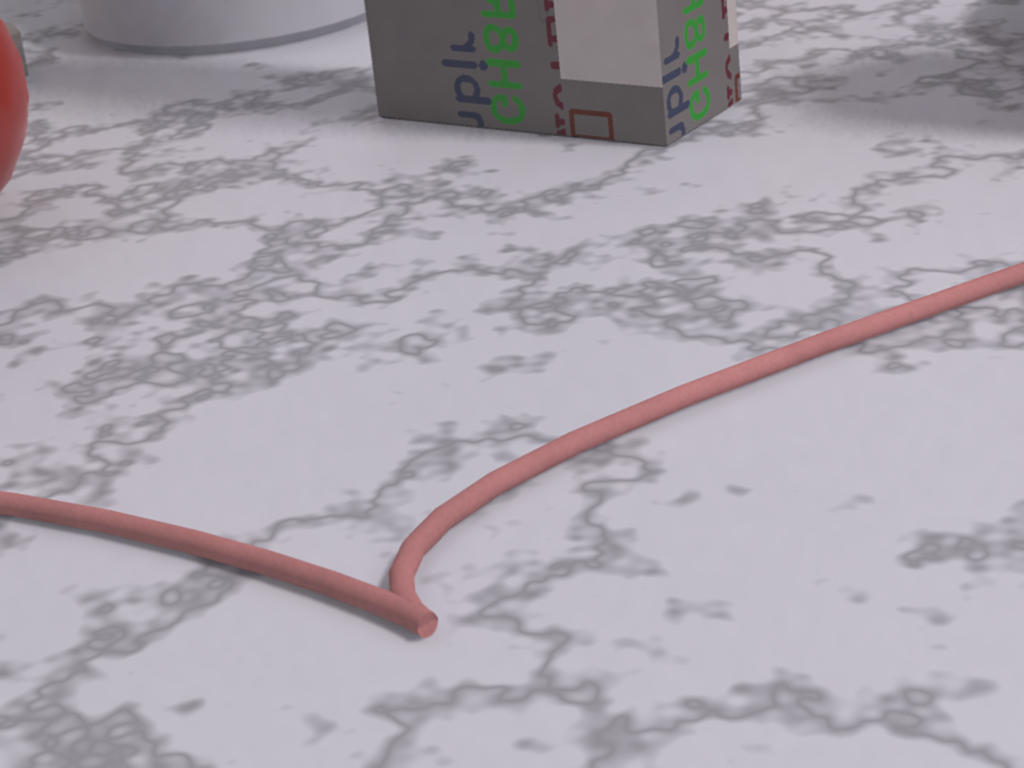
The estimated depth of the point at column 331, row 281 from the camera is 49.8cm.
The point at column 729, row 527 has a depth from the camera of 37.4cm.
Of the two, the point at column 539, row 180 and the point at column 660, row 309, the farther is the point at column 539, row 180.
Of the point at column 751, row 597 and the point at column 101, row 168, the one farther from the camera is the point at column 101, row 168.
The point at column 523, row 480 appears at a camera distance of 39.5cm.
